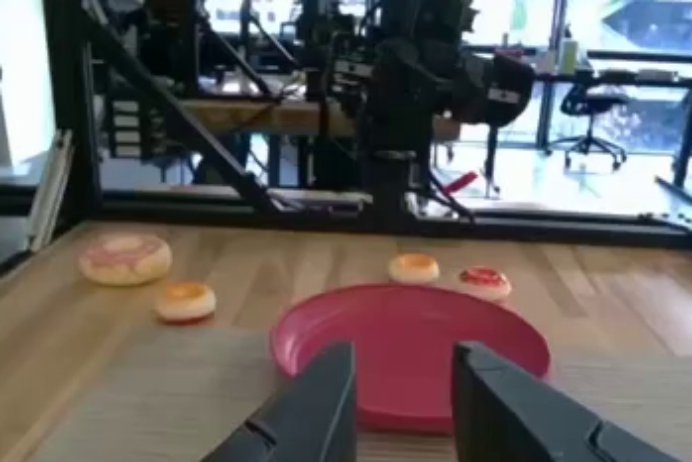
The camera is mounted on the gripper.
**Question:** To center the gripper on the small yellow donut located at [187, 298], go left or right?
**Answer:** The answer is left.

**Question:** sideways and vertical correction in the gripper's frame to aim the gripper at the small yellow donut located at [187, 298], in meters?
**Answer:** Go 0.148 meters left and 0.152 meters down.

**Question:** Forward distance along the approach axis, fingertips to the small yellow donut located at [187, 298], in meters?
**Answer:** About 0.391 meters, forward only.

